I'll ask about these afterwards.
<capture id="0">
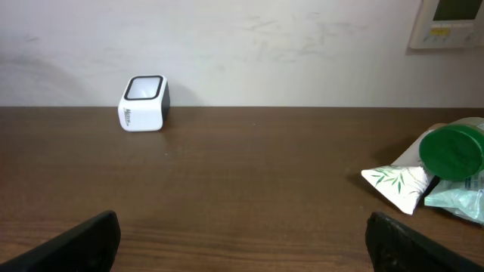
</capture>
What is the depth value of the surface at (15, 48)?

599mm.

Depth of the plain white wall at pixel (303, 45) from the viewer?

The depth is 558mm.

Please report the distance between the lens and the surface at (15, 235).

Roughly 300mm.

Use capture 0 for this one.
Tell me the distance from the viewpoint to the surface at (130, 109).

Looks like 502mm.

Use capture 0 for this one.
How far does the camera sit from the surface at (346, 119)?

The depth is 559mm.

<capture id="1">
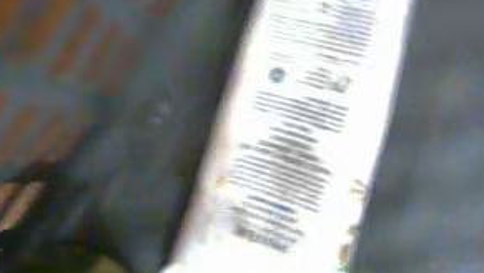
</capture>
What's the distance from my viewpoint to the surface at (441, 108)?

The camera is 237mm from the surface at (441, 108).

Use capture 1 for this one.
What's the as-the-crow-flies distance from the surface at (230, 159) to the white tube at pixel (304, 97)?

Around 37mm.

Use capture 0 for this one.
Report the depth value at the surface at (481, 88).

It's roughly 576mm from the lens.

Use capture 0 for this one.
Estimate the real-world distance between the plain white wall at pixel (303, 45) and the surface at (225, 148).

Around 303mm, point to point.

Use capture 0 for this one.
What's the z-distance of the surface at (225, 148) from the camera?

Close to 463mm.

